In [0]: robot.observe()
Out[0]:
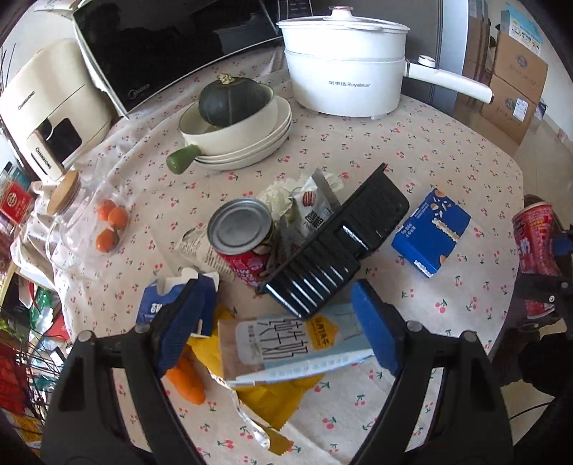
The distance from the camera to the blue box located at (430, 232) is 7.0 inches.
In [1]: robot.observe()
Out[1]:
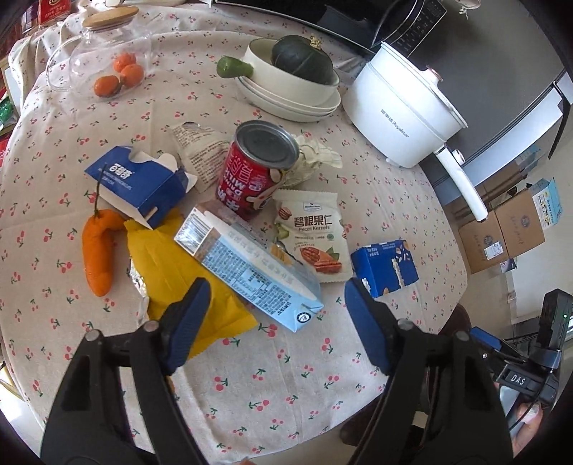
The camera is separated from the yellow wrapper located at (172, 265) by 5.6 inches.
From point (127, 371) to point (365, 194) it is 13.7 inches.
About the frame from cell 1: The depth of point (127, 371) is 4.6 inches.
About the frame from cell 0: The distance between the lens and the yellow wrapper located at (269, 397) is 5.3 inches.
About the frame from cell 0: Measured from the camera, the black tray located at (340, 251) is 4.6 inches away.
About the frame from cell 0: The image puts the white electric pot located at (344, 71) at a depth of 10.1 inches.
